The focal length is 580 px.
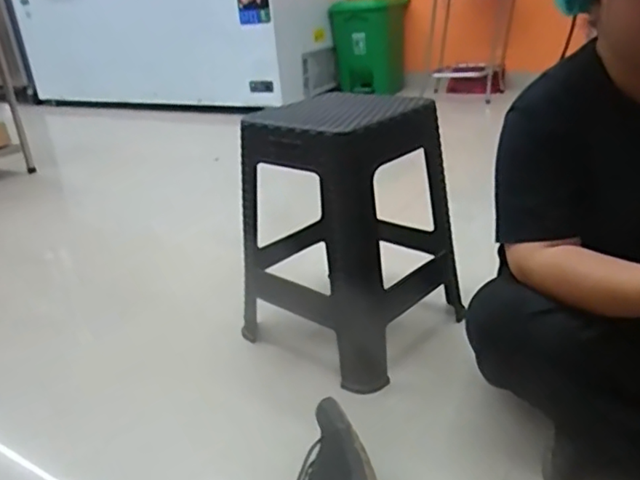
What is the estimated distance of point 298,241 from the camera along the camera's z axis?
4.273ft

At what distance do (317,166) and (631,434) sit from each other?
61.9 centimetres

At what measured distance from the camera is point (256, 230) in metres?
1.206

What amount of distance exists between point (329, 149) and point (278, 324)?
0.502 metres

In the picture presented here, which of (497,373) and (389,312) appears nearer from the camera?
(497,373)

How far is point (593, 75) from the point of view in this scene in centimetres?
84.0

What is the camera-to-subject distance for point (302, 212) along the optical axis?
4.047 feet

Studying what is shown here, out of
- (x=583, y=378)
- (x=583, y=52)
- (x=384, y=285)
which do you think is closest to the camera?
(x=583, y=378)

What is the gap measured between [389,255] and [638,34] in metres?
0.546

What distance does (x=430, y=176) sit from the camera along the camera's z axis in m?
1.118

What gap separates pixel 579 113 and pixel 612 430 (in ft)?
1.477

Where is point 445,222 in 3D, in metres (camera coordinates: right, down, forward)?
(0.253, -0.035, 1.164)

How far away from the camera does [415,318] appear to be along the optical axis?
1225 mm

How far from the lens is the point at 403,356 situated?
3.784ft

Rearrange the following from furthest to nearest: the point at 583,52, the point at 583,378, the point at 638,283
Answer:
1. the point at 583,52
2. the point at 583,378
3. the point at 638,283

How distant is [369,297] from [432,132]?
33.4 cm

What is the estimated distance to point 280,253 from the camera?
4.261 feet

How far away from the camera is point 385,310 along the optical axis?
103.7cm

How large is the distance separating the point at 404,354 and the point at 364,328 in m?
0.171

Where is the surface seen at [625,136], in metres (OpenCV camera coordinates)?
(0.452, -0.154, 0.855)

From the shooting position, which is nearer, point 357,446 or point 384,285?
point 357,446

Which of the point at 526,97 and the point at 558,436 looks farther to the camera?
the point at 526,97

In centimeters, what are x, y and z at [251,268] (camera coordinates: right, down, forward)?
(-13.7, 5.7, 115.2)
